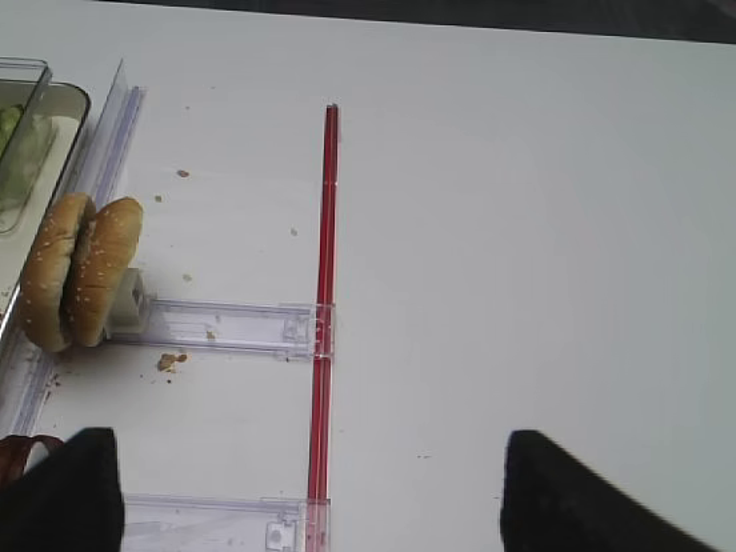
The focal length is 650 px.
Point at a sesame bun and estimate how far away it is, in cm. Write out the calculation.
Location: (106, 247)
Edge pixels: (75, 341), (122, 199)
Apparent span = sqrt((122 - 75)^2 + (341 - 199)^2) = 150 px
Physical span ≈ 8.1 cm
Depth = focal length * physical span / apparent span = 650 * 8.1 / 150 = 35.1 cm
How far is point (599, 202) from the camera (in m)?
0.496
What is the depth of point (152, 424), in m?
0.369
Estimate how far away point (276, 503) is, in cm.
34.6
